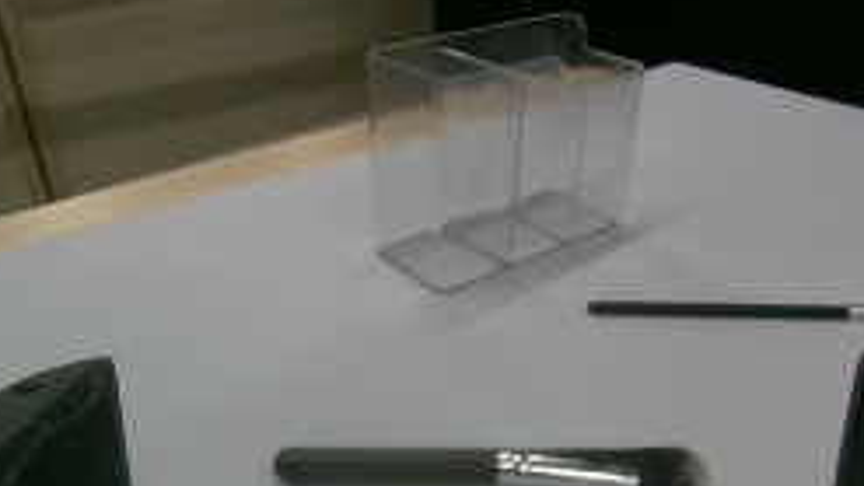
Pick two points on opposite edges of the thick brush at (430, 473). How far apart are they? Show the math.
True span ≈ 14.2 cm
Edges: (278, 473), (704, 473)
Span in pixels = 704 - 278 = 426 px
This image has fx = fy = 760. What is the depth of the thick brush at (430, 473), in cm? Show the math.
Distance = focal length × true span / span in pixels = 760 × 14.2 / 426 = 25.3 cm
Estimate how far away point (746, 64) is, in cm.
99.5
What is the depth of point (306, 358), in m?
0.315
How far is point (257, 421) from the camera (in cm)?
28.4
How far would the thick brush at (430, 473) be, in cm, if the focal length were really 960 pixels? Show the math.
Distance = focal length × true span / span in pixels = 960 × 14.2 / 426 = 32.0 cm
